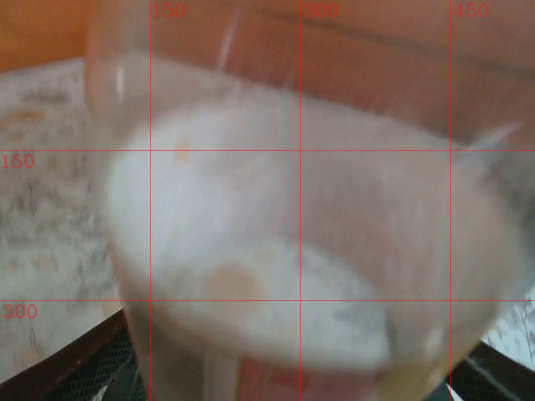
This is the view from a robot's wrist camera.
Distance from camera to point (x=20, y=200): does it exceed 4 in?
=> Yes
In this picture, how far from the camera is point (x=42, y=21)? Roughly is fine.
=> 21 in
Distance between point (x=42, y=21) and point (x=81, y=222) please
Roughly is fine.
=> 19 in
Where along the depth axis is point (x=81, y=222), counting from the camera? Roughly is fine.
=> 10 in
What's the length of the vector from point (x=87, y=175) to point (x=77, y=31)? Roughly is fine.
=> 18 in
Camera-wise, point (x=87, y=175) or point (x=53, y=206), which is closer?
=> Point (x=53, y=206)
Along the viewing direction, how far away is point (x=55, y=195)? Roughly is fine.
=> 11 in
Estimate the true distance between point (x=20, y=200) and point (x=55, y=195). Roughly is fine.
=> 1 in
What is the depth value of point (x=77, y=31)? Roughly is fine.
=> 24 in
